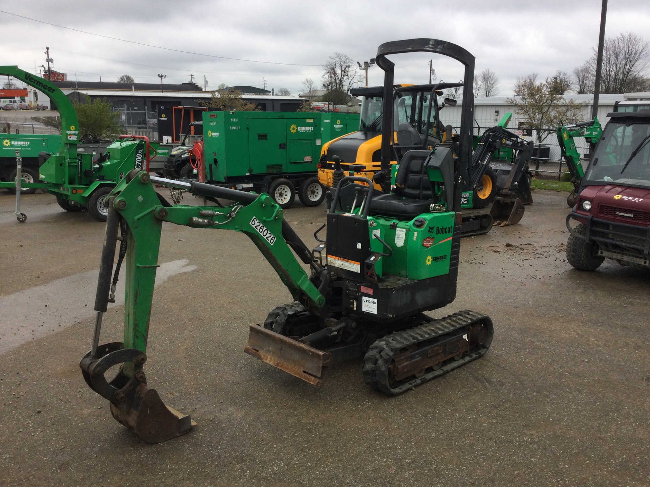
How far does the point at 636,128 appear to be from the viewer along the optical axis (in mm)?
8008

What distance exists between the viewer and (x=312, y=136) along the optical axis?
15.1 m

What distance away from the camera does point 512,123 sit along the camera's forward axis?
26609 mm

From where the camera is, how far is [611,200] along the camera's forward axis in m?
7.54

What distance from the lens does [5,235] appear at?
35.4 feet

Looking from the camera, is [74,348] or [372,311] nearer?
[372,311]

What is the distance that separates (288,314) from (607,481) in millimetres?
2903

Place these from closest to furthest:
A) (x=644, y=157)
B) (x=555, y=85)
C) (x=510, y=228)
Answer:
(x=644, y=157), (x=510, y=228), (x=555, y=85)

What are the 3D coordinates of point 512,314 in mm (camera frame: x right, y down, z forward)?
(2318, 877, 6625)

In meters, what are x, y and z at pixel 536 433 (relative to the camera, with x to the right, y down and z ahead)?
(1.61, 1.45, 4.07)

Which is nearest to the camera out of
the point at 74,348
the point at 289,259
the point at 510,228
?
the point at 289,259

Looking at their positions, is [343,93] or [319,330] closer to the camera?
[319,330]

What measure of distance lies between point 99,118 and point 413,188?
20006 mm

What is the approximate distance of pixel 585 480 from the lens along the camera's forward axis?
11.6 ft

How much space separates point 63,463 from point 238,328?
2.59m

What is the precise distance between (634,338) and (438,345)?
2.55 meters

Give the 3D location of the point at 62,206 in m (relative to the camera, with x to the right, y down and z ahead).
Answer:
(-6.56, -0.92, 13.36)

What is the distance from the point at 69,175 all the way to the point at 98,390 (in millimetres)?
9833

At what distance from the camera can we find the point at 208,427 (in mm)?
4102

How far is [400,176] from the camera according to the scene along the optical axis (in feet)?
17.6

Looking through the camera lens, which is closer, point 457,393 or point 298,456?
point 298,456

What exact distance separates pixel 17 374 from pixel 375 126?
9958 mm

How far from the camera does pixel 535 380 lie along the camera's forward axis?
493 centimetres
